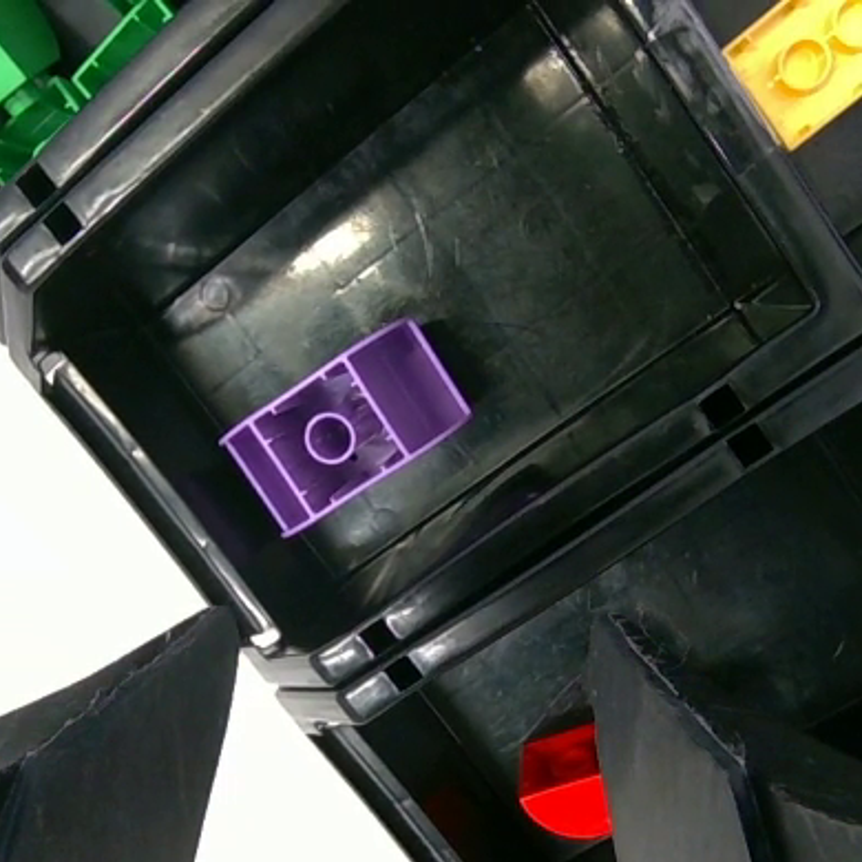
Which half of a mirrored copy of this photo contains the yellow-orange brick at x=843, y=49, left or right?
Left

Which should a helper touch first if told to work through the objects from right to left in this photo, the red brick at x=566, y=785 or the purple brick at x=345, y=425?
The red brick

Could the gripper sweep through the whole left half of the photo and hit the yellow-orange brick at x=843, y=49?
No

